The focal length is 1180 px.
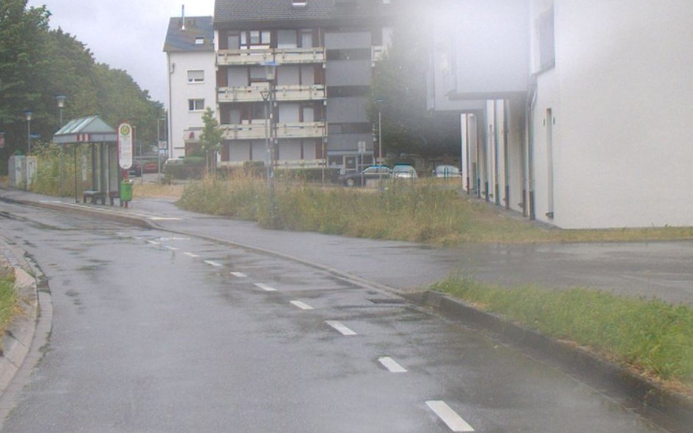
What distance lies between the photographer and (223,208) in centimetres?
3737

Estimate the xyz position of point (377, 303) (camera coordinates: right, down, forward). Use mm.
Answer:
(350, 940, 13575)

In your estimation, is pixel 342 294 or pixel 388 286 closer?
pixel 342 294

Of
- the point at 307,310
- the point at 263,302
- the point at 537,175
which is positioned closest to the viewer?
the point at 307,310

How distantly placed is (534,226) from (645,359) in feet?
60.7

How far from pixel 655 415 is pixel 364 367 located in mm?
2490

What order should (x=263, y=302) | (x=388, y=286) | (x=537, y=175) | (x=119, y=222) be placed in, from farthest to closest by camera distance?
(x=119, y=222), (x=537, y=175), (x=388, y=286), (x=263, y=302)

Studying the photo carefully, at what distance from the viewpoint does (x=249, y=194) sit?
35.5m

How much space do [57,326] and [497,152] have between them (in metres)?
28.0

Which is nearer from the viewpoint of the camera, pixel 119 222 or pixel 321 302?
pixel 321 302

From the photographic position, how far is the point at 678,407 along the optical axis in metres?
7.47

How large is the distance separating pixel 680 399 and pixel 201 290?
8.29 m

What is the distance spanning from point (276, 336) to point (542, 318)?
237cm

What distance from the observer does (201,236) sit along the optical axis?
2689cm

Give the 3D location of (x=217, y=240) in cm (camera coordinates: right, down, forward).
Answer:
(-278, 49, 2548)

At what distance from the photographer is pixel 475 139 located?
2001 inches

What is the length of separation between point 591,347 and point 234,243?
15.6 meters

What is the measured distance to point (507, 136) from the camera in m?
35.7

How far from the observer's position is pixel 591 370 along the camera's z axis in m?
8.98

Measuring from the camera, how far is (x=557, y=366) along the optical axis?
9.52 m

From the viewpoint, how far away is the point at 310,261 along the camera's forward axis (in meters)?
18.8

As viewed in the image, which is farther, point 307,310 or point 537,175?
point 537,175

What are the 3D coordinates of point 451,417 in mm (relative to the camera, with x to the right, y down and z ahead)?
(633, 1160, 7273)
